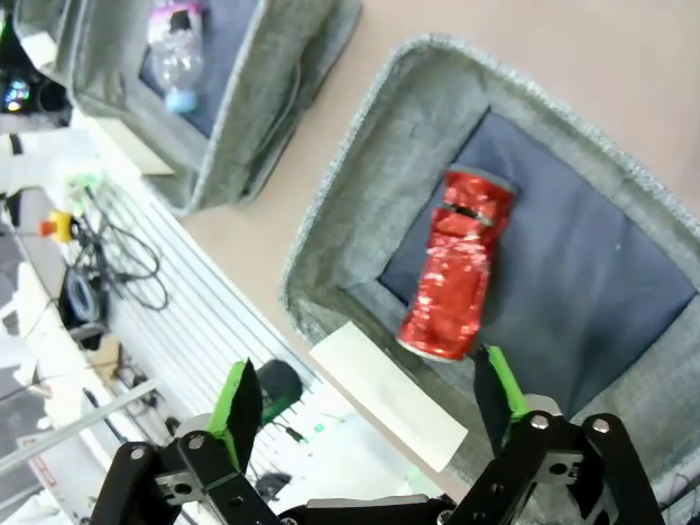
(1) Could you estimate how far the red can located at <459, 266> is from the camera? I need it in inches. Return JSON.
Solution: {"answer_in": 9.8}
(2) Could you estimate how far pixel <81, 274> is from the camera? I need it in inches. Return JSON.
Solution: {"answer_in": 30.7}
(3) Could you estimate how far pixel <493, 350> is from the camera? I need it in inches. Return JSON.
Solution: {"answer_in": 5.3}
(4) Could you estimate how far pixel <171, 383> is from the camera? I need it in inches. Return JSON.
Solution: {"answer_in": 30.7}
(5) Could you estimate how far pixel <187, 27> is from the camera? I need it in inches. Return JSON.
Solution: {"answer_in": 13.5}
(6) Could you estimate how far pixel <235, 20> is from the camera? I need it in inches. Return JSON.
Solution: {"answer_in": 13.9}
